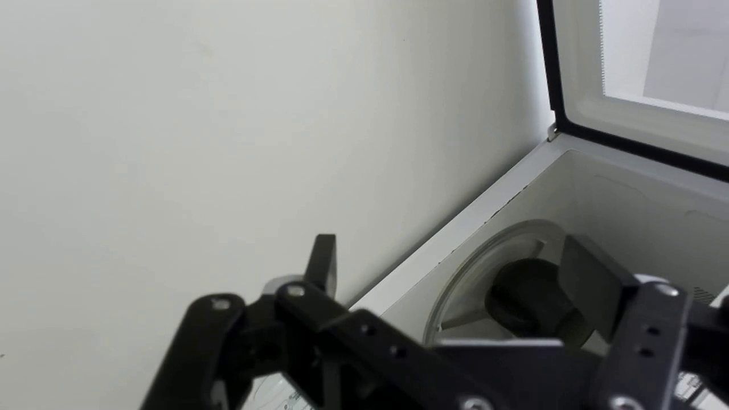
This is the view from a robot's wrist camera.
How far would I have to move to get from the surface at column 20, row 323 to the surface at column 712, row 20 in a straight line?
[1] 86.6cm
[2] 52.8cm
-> 1
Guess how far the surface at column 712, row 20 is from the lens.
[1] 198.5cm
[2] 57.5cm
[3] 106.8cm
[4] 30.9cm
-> 2
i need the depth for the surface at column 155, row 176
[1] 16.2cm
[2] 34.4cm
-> 2
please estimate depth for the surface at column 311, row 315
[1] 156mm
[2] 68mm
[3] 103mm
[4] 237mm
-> 3
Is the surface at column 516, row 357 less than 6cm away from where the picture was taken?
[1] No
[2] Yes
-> 1
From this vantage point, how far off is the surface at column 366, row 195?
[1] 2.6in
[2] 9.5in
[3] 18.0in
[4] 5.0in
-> 3
